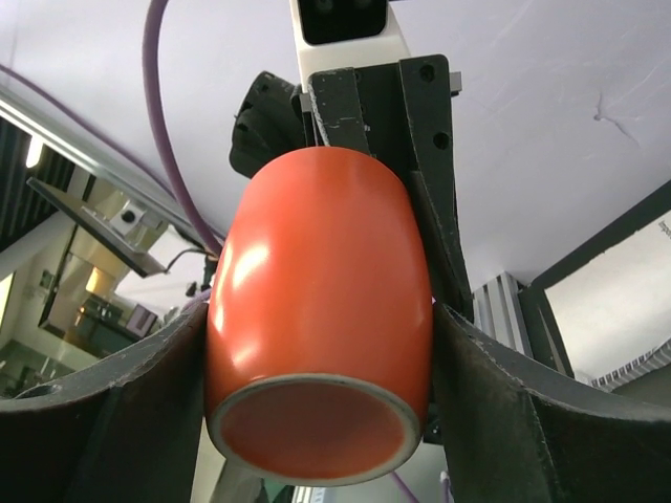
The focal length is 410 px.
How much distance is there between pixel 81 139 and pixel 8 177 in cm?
325.1

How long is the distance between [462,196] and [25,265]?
186.06 inches

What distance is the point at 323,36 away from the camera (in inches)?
7.74

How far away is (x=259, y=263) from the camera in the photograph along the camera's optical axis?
0.114 meters

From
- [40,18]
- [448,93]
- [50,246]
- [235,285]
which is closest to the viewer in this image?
[235,285]

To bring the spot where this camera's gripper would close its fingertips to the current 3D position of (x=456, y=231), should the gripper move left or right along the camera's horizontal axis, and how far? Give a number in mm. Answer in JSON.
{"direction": "right", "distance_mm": 49}

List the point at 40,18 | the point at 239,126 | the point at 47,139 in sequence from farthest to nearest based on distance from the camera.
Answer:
the point at 47,139 → the point at 40,18 → the point at 239,126

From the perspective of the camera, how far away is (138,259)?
666 mm

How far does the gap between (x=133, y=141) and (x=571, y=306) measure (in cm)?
71.7

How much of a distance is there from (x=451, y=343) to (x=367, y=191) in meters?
0.055

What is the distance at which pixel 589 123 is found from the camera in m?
0.546

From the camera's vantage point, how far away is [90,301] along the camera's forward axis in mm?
4223

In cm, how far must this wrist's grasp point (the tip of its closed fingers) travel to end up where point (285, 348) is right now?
5.1

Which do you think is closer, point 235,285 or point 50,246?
point 235,285

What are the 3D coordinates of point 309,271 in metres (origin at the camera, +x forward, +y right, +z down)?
(0.109, -0.007, 0.004)

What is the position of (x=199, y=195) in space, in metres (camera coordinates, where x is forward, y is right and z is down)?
(0.725, -0.240, -0.105)

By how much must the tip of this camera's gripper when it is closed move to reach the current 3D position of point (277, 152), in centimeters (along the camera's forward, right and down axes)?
(12.7, -3.5, -8.9)

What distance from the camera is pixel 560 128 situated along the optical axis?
55.8 cm

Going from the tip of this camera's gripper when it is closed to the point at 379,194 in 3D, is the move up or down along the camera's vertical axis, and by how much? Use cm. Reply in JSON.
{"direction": "up", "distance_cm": 4.0}

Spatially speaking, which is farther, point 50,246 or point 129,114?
point 50,246

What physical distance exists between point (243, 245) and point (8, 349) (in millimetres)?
5286

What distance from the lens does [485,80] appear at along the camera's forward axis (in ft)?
1.768

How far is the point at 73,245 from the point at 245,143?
4661mm

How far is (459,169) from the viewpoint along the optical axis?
2.035 ft

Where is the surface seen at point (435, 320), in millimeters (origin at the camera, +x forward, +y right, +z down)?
(128, 31, 20)

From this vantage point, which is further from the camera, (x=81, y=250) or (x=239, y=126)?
(x=81, y=250)

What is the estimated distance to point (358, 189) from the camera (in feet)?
0.440
